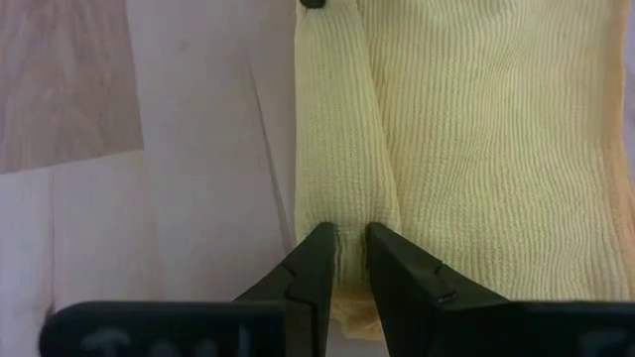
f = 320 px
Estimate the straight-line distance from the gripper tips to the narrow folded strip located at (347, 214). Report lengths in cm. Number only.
0.9
